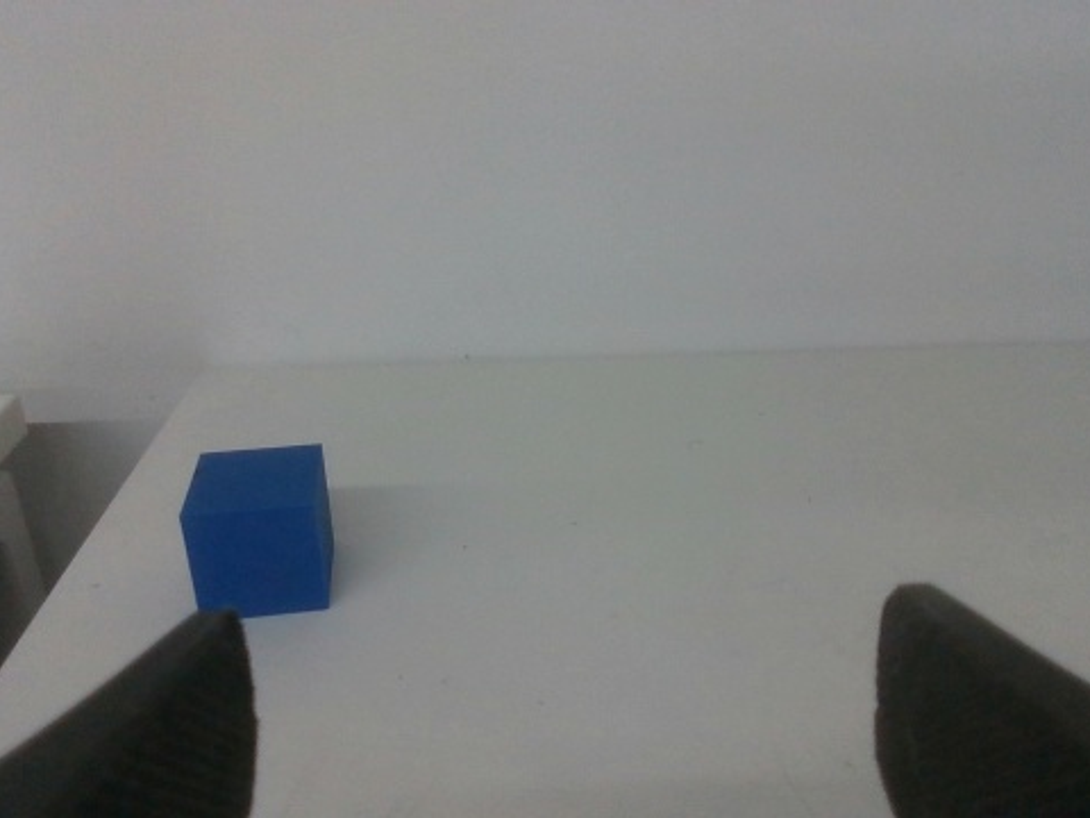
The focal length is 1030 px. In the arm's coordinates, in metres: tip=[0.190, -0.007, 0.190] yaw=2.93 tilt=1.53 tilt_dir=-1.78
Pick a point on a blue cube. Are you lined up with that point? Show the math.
Blue cube: at (260, 530)
Where the gripper would land if it went straight down: below the picture
Error right in the picture ~ -0.116 m
Error up in the picture ~ 0.251 m
Picture right, in the arm's axes = (cos(yaw), sin(yaw)) = (cos(2.93), sin(2.93)) = (-0.978, 0.210)
Picture up, in the arm's axes = (-sin(yaw), cos(yaw)) = (-0.210, -0.978)
Move = error right * picture right + error up * picture up = -0.116 * (-0.978, 0.210) + 0.251 * (-0.210, -0.978) = (0.061, -0.270) m
Goal = tip + move = (0.190, -0.007) + (0.061, -0.270) = (0.251, -0.277) m
Length of the move = sqrt(0.061**2 + (-0.270)**2) = 0.277 m
Lined up (within 0.02 m)? 0.277 >= 0.02, so no
